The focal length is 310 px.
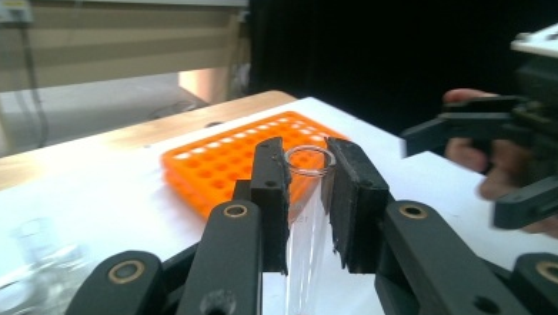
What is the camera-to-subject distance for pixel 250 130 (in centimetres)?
43.9

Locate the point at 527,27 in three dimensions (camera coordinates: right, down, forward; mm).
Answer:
(684, -358, 861)

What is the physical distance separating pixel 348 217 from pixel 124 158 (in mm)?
400

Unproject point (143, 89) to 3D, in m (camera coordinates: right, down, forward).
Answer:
(-0.983, -0.496, 2.222)

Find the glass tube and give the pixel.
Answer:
[306, 217]

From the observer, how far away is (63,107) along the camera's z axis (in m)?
1.818

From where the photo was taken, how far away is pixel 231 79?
1.929 metres

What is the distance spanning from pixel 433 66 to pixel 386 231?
1161 mm

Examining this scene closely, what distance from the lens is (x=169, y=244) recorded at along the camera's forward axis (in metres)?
0.308

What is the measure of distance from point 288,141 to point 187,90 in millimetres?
2068

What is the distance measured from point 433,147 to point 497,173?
0.191 ft

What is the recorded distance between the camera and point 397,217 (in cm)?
7.2

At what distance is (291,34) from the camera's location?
1454 mm

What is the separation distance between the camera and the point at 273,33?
57.61 inches

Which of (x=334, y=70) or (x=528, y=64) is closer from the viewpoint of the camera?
(x=528, y=64)

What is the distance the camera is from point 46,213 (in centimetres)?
31.5

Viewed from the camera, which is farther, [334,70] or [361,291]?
[334,70]

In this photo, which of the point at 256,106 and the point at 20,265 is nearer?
the point at 20,265
